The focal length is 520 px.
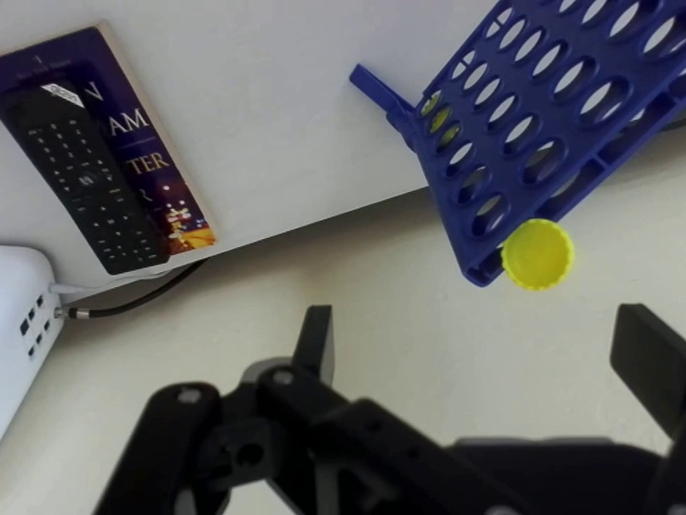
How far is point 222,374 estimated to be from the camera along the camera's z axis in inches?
18.07

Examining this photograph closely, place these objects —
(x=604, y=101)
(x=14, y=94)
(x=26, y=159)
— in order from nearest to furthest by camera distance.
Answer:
(x=604, y=101) → (x=14, y=94) → (x=26, y=159)

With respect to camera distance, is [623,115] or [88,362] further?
[88,362]

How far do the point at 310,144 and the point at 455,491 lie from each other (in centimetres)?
41.0

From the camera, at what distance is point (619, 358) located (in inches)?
5.96

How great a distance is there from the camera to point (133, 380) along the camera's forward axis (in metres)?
0.486

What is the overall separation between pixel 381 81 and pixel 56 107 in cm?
24.0

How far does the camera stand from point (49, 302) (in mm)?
505

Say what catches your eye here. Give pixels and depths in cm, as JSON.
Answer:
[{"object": "upright blue grid rack", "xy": [461, 214], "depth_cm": 26.7}, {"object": "book", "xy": [131, 125], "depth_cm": 41.6}, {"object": "black remote", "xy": [86, 178], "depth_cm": 41.1}, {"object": "yellow disc", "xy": [538, 255], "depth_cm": 22.5}]

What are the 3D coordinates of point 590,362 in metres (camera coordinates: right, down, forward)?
(0.172, 0.073, 0.354)

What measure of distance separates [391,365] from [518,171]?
21.0 centimetres

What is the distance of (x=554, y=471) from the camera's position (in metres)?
0.087

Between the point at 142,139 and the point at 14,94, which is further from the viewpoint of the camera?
the point at 142,139

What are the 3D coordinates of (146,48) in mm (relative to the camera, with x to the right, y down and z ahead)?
(-148, -159, 409)

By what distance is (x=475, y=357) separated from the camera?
38.8cm

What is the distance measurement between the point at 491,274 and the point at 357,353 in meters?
0.206

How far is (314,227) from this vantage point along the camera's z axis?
0.600 meters

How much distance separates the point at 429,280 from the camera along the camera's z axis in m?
0.473
